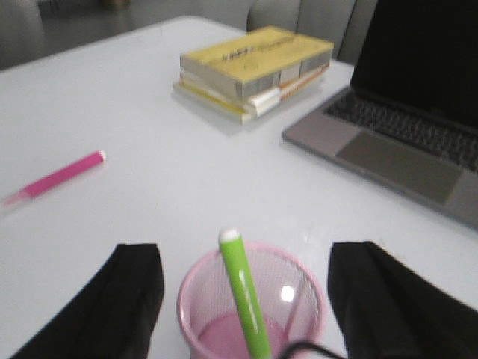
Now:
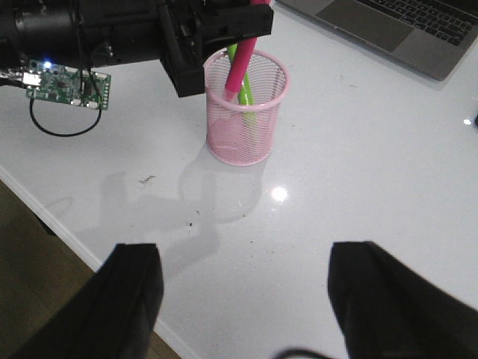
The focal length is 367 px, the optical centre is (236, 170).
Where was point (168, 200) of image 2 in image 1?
out of view
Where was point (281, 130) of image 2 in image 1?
hidden
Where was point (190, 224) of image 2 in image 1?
out of view
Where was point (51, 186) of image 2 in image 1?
out of view
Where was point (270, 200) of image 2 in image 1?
out of view
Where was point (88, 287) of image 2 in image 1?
on the gripper
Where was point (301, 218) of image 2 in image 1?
out of view
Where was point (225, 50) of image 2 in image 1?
[218, 248]
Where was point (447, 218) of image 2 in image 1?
out of view
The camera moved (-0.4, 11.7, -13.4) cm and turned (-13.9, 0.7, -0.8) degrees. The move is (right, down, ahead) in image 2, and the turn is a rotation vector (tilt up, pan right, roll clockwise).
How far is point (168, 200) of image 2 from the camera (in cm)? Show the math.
Match in image 1: out of view, so can't triangulate
Depth by eye ≈ 39.6 cm
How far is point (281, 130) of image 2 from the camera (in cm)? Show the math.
Match in image 1: hidden, so can't triangulate
Depth by eye ≈ 46.2 cm
